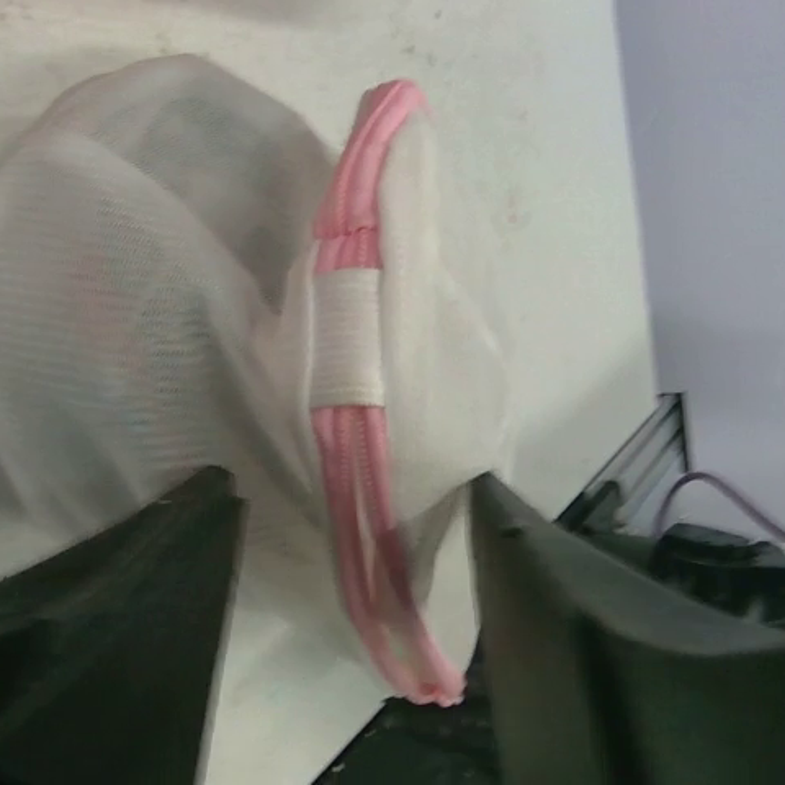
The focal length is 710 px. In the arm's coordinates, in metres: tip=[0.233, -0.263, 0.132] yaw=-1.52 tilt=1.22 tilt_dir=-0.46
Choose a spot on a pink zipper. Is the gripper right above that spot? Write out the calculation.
Pink zipper: at (363, 466)
Where the gripper would land: (348, 481)
Gap right in the picture ≈ -0.009 m (as if seen from straight overhead; perspective puts the point's pixel right of the landing spot)
Gap up in the picture ≈ 0.002 m
Picture right, in the arm's axes = (cos(yaw), sin(yaw)) = (cos(-1.52), sin(-1.52)) = (0.051, -0.999)
Picture up, in the arm's axes = (-sin(yaw), cos(yaw)) = (0.999, 0.051)
Move = gap right · picture right + gap up · picture up = -0.009 · (0.051, -0.999) + 0.002 · (0.999, 0.051) = (0.002, 0.009) m
Goal = tip + move = (0.233, -0.263) + (0.002, 0.009) = (0.235, -0.254) m
Length of the move = √(0.002² + 0.009²) = 0.009 m
Lined up (within 0.02 m)? 0.009 < 0.02, so yes
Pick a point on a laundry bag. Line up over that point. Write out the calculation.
Laundry bag: at (234, 306)
Where the gripper would land: (348, 481)
Gap right in the picture ≈ -0.006 m
Gap up in the picture ≈ 0.040 m
Picture right, in the arm's axes = (cos(yaw), sin(yaw)) = (cos(-1.52), sin(-1.52)) = (0.051, -0.999)
Picture up, in the arm's axes = (-sin(yaw), cos(yaw)) = (0.999, 0.051)
Move = gap right · picture right + gap up · picture up = -0.006 · (0.051, -0.999) + 0.040 · (0.999, 0.051) = (0.040, 0.008) m
Goal = tip + move = (0.233, -0.263) + (0.040, 0.008) = (0.273, -0.255) m
Length of the move = √(0.040² + 0.008²) = 0.041 m
Lined up before the move (within 0.02 m)? 0.041 ≥ 0.02, so no
